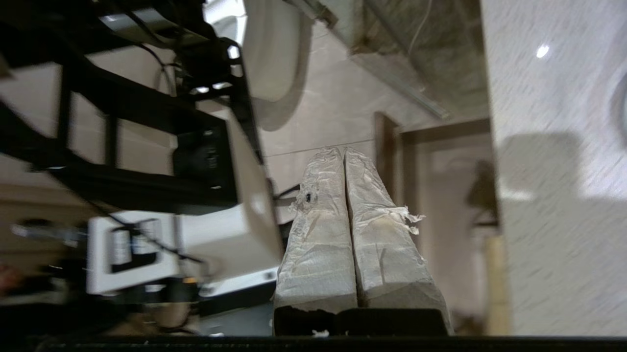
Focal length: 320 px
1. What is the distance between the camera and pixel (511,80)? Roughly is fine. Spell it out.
Three hundred twenty-eight millimetres.
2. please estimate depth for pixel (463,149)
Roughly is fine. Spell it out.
Eight hundred seventy-six millimetres.
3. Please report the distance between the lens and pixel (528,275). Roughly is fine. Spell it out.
Two hundred eighty-seven millimetres.
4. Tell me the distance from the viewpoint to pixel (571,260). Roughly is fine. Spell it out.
Two hundred seventy-one millimetres.
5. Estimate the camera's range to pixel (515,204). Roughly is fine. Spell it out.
Three hundred four millimetres.
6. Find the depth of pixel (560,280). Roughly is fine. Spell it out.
Two hundred seventy-three millimetres.
